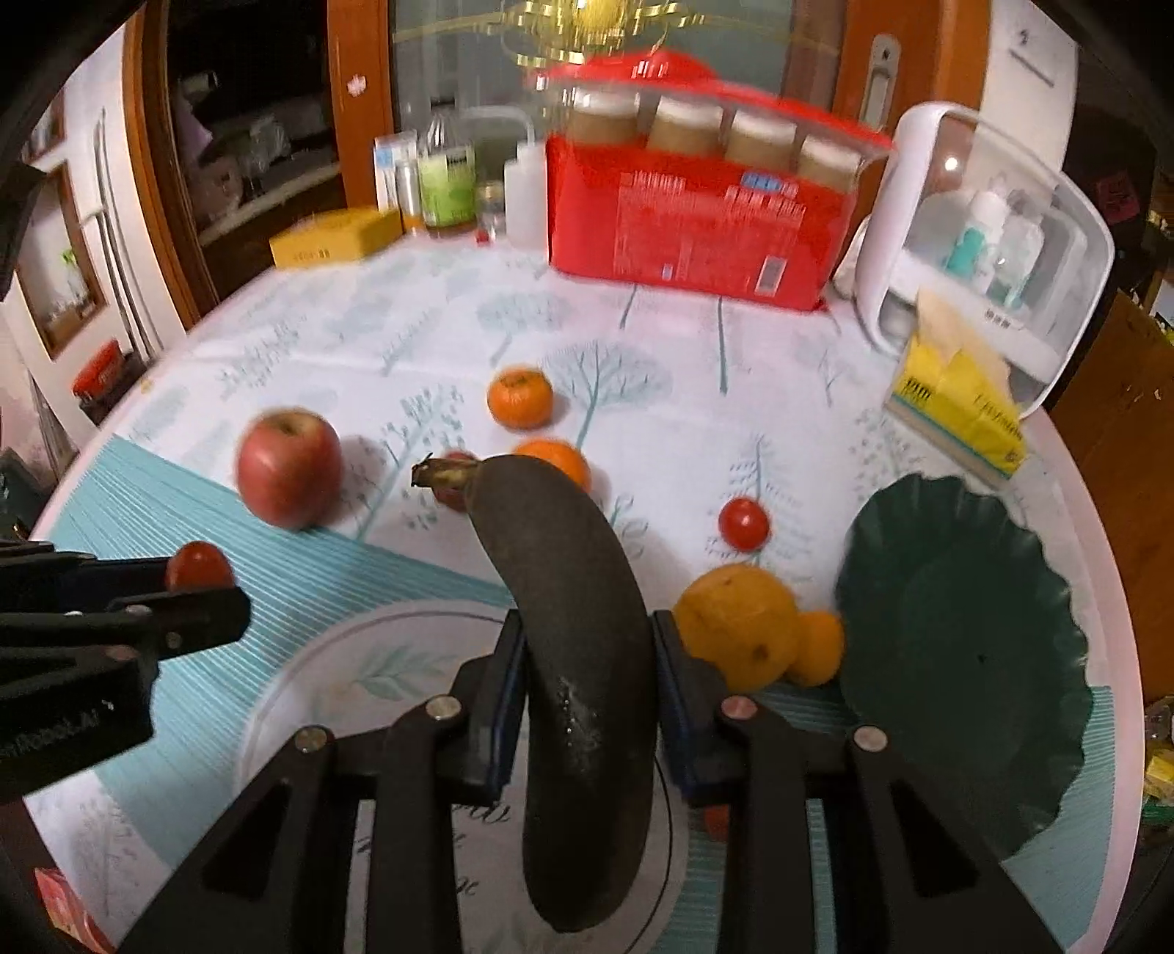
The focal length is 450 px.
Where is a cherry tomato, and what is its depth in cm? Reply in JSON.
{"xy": [743, 523], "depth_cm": 21.1}
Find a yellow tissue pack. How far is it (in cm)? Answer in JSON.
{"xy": [962, 404], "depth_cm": 25.4}
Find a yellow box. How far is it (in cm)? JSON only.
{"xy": [334, 237], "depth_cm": 42.6}
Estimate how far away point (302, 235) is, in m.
0.432
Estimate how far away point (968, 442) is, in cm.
26.4
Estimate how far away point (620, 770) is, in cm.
8.7
